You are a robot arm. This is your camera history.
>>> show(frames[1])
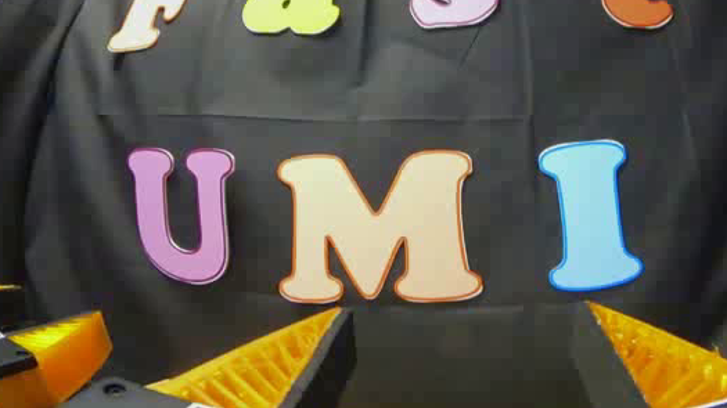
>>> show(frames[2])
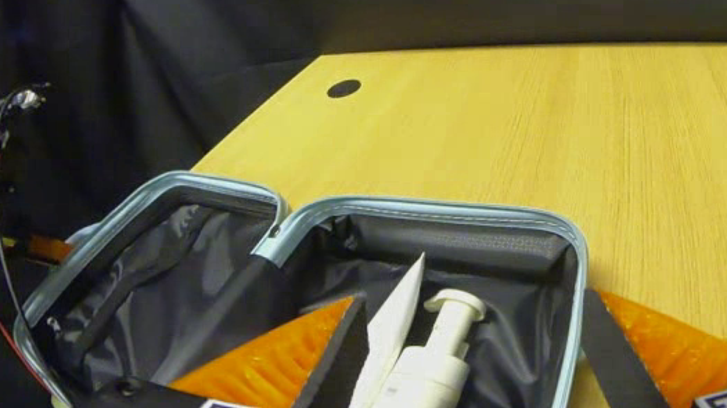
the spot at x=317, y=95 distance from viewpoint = 68.7 cm.
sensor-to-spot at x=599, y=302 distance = 13.2 cm.
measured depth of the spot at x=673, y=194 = 35.2 cm.
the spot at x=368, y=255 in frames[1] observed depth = 81.7 cm.
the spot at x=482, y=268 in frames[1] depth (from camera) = 77.9 cm.
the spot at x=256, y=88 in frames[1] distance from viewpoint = 88.5 cm.
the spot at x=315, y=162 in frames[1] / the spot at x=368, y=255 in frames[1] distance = 22.0 cm.
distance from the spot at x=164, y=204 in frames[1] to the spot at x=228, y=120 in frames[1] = 24.8 cm.
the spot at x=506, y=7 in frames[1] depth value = 81.5 cm.
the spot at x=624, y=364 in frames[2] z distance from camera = 10.2 cm.
